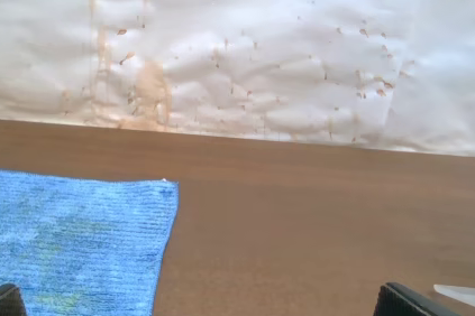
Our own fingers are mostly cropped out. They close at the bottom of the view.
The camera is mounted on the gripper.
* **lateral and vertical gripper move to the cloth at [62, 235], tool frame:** left 15 centimetres and down 15 centimetres
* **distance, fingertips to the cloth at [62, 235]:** 31 centimetres
